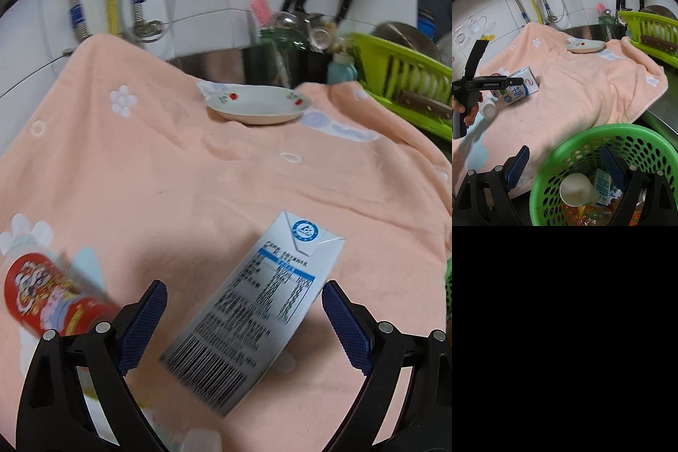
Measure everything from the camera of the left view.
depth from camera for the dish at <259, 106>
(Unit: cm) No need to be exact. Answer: 35cm
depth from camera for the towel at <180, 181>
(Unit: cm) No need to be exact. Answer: 25cm
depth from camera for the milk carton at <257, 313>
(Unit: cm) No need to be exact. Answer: 9cm
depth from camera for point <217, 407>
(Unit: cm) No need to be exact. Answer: 6cm
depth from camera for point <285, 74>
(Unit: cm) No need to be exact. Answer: 40cm
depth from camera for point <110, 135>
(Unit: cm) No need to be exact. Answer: 25cm
